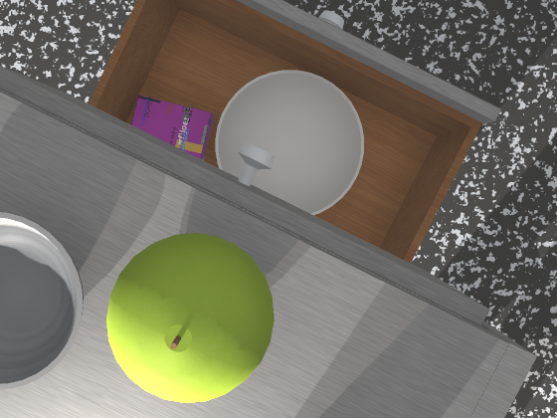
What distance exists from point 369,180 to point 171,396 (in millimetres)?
412

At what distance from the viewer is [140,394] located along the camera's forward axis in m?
0.304

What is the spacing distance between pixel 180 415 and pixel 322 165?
0.352m

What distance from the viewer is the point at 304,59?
0.542 m

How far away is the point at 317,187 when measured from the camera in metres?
0.584

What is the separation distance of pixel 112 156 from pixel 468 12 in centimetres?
81.5

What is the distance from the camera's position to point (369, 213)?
1.977 ft

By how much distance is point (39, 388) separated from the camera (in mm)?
303

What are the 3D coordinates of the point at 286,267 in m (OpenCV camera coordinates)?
(0.005, 0.034, 0.300)

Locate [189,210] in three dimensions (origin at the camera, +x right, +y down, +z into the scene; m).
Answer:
(-0.052, 0.001, 0.297)

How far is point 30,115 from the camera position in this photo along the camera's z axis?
11.55 inches

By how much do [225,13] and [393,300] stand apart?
0.350m

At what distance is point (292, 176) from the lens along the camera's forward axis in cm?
59.5

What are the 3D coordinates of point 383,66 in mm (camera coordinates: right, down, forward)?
(95, -129, 467)

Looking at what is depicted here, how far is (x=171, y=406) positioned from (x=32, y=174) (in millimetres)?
158

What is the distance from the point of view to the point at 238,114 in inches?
22.29

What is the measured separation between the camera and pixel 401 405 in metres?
0.305
